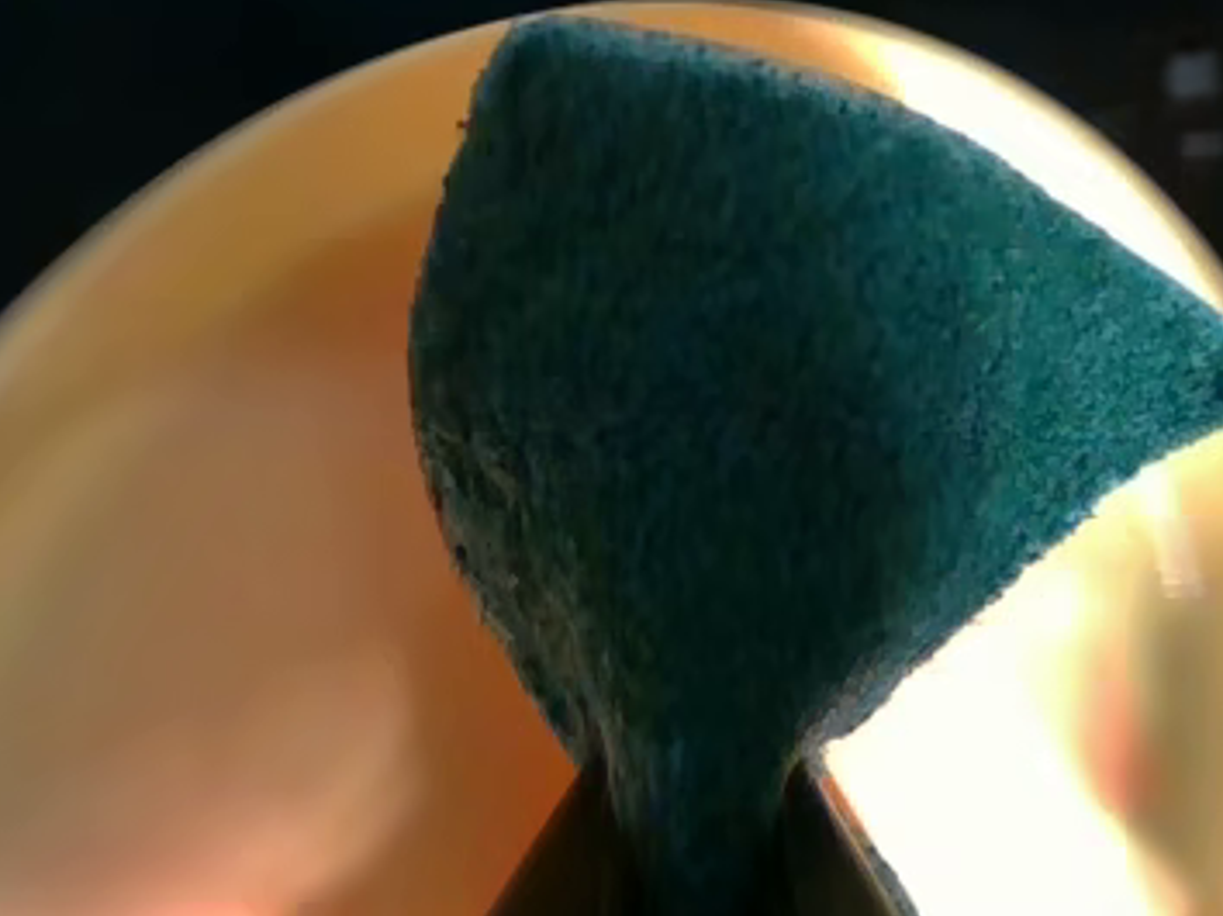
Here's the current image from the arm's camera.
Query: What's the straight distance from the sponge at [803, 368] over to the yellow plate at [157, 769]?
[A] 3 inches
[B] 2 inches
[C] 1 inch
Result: [A] 3 inches
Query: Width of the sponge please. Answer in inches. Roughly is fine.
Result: 2 inches
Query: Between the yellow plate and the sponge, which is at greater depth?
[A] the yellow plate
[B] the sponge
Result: [A] the yellow plate
